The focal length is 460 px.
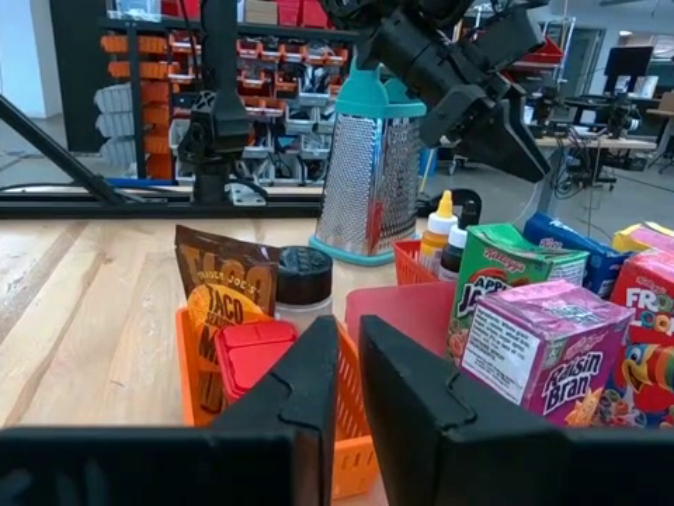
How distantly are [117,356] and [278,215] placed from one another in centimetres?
38.9

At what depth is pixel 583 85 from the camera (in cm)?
501.8

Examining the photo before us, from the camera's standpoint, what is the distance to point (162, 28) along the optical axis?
93.20 inches

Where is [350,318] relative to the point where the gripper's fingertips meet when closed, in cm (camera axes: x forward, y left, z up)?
(23.9, -0.7, -3.1)

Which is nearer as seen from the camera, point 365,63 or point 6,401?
point 6,401

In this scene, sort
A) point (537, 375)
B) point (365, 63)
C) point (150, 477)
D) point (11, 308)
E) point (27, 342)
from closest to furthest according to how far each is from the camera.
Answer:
point (150, 477) < point (537, 375) < point (27, 342) < point (11, 308) < point (365, 63)

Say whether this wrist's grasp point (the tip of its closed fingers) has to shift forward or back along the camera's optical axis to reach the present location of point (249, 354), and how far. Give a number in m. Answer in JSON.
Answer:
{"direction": "forward", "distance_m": 0.128}

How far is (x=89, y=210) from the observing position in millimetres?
632

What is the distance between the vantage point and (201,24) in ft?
1.929

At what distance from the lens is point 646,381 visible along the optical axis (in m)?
0.298

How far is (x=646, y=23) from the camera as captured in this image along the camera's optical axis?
4.872m

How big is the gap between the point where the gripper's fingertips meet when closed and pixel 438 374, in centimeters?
3.7

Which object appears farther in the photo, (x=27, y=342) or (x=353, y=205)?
(x=353, y=205)

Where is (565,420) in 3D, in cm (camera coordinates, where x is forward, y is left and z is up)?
(24.7, -11.9, -8.8)

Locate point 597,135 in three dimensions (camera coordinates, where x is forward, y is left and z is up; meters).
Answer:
(2.650, -1.446, 0.655)

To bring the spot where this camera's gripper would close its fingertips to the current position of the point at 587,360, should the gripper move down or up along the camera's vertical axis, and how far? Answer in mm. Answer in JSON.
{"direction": "down", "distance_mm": 34}

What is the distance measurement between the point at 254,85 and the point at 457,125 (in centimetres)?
199.1

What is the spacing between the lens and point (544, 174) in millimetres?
418

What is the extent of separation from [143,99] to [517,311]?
2666 mm

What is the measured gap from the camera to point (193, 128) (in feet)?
2.076

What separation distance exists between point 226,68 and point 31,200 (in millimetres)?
349

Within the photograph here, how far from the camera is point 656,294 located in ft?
0.957

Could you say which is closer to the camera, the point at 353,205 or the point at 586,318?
the point at 586,318

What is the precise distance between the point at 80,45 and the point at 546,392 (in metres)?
4.292

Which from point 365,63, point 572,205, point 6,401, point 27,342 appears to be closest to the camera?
point 6,401

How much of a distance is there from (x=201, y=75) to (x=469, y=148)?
0.398 m

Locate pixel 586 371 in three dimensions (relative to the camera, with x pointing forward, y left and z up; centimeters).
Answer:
(24.1, -12.6, -6.0)
